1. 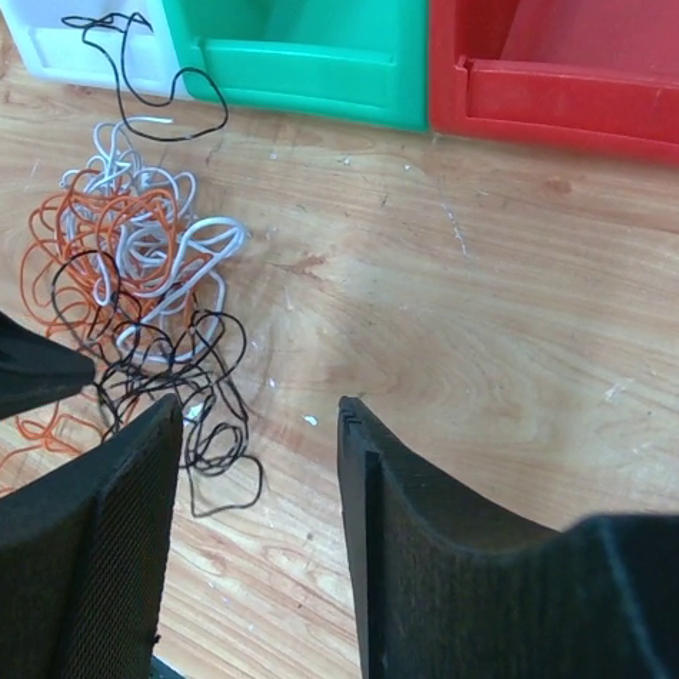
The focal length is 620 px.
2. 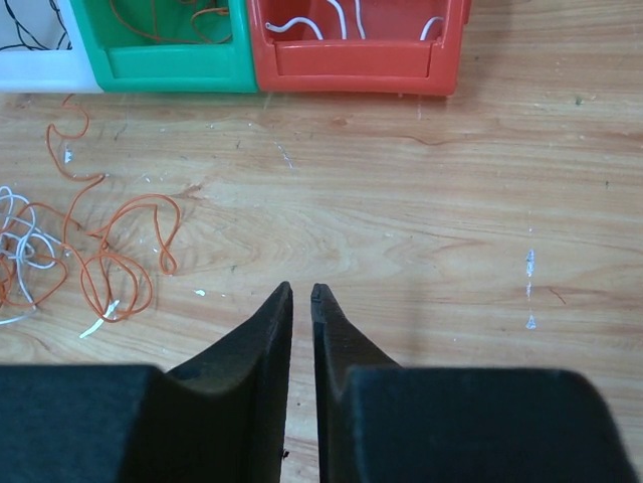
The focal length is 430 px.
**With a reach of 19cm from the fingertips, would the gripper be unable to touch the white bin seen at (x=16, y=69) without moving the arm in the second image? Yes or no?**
yes

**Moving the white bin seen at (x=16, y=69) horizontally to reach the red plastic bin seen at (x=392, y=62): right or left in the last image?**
right

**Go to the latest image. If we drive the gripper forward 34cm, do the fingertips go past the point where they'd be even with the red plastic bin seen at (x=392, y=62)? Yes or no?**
yes

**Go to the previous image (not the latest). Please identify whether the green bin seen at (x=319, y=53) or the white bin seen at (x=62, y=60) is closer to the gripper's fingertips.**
the green bin

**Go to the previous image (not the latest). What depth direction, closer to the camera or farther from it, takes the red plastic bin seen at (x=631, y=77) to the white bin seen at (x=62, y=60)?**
farther

